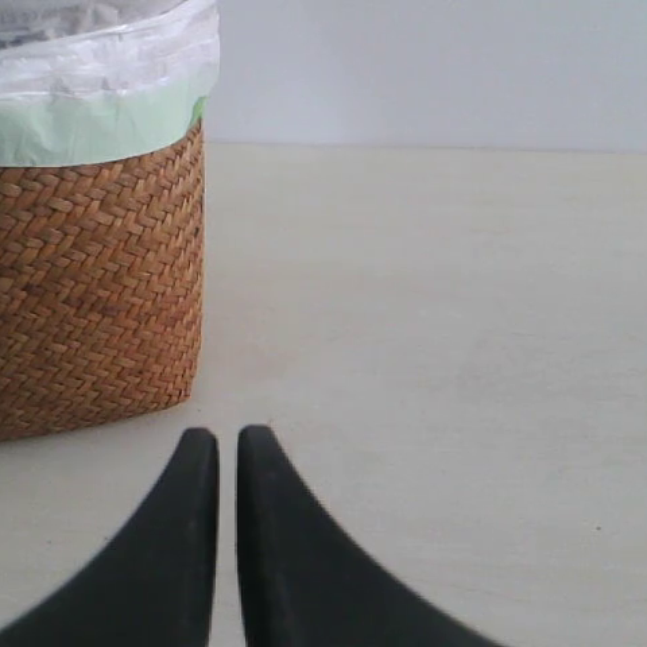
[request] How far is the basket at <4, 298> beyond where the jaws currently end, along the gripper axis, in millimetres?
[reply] about 159 mm
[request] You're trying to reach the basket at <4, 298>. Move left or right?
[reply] left
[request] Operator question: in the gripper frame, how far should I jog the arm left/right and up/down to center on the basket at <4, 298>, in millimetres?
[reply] left by 93 mm / down by 26 mm
